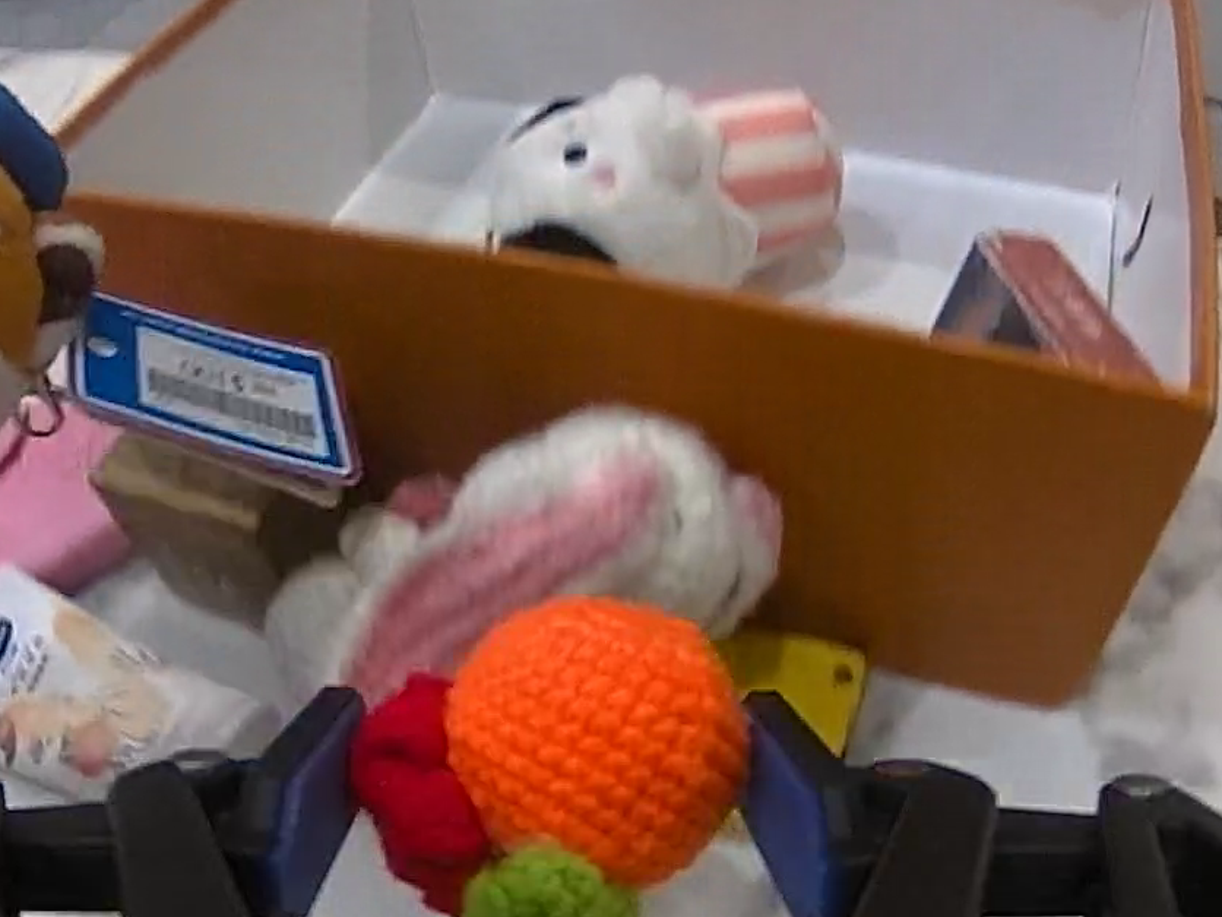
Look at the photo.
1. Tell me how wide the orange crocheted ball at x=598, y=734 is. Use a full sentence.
Measured across, the orange crocheted ball at x=598, y=734 comes to 1.4 inches.
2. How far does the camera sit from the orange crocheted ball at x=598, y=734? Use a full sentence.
In this image, the depth of the orange crocheted ball at x=598, y=734 is roughly 4.6 inches.
